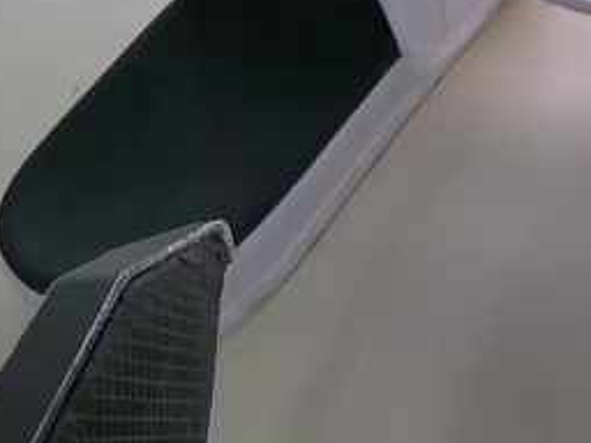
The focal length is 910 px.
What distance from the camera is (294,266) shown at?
21.3cm

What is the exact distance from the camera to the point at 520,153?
0.216m

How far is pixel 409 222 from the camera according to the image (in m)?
0.211

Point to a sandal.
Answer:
(188, 100)

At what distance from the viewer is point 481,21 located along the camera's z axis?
0.235 meters

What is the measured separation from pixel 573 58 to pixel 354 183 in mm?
69

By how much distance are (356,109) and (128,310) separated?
6.01 inches

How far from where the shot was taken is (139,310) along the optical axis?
8.2 centimetres

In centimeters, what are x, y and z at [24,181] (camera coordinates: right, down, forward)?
(-6.4, -1.0, 23.5)

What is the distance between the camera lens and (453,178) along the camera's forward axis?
216 millimetres

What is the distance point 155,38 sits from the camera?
25.2 cm

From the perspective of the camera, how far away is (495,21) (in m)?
0.245

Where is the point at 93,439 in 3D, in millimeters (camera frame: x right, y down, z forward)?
(-14, 16, 71)
